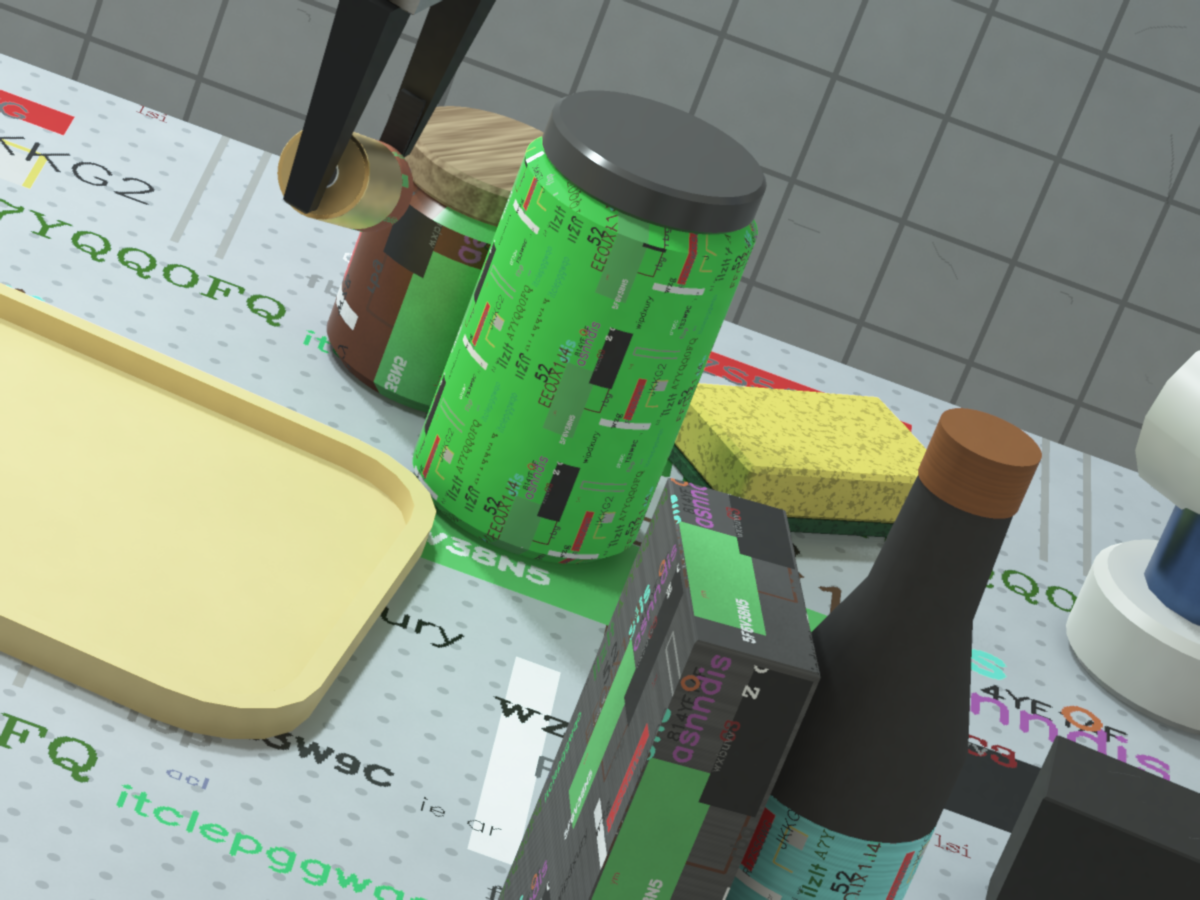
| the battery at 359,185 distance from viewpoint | 1.21 meters |
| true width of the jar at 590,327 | 0.08 meters |
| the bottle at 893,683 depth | 1.24 meters |
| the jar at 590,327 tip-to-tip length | 0.17 meters |
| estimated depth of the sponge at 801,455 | 1.68 meters |
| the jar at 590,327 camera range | 1.54 meters |
